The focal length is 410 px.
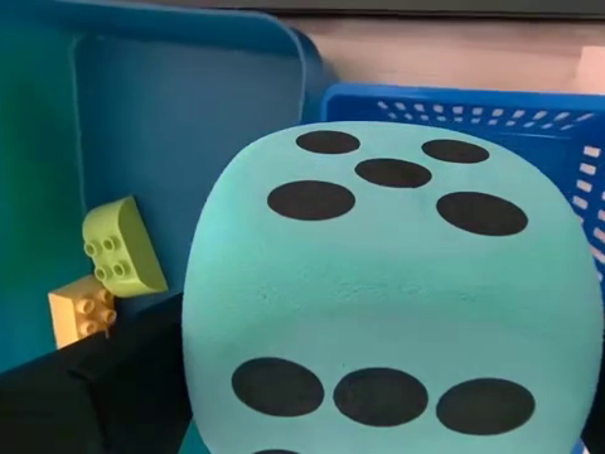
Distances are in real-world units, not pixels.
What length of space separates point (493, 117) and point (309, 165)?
0.10 m

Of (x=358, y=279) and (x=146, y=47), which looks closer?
(x=358, y=279)

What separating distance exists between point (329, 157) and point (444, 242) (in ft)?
0.12

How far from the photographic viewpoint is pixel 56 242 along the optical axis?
0.28 m

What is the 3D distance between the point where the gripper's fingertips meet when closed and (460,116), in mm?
93

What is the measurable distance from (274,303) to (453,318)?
0.100 feet

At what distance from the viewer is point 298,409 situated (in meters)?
0.08

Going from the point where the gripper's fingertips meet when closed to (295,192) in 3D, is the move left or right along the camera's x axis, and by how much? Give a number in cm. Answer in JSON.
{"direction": "left", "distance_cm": 2.1}

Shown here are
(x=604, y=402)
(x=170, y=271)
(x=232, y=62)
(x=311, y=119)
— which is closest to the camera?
(x=604, y=402)

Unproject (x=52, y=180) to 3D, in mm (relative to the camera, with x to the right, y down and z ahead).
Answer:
(-153, -28, 265)

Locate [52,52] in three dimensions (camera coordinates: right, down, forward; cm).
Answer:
(-13.9, -9.7, 24.0)

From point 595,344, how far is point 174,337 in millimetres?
78

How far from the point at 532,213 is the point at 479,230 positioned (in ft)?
0.04

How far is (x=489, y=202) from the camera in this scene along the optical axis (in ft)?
0.26

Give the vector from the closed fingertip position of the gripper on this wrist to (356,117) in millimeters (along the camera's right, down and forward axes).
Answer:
(2, -63, 56)

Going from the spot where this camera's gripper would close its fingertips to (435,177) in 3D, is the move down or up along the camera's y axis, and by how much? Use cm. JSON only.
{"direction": "up", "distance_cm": 3.0}

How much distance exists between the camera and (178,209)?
10.10 inches

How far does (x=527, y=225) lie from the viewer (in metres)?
0.07

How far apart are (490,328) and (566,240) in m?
0.02

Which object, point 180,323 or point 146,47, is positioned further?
point 146,47

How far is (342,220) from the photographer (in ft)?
0.25

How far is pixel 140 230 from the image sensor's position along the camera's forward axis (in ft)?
0.87

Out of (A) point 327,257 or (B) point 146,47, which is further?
(B) point 146,47

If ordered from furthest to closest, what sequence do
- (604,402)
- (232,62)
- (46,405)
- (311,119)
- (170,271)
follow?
1. (170,271)
2. (232,62)
3. (311,119)
4. (604,402)
5. (46,405)

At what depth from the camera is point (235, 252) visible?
0.07 meters

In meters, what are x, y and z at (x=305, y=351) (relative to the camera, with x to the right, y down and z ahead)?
(0.001, 0.022, 0.073)

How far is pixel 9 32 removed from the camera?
0.720 ft
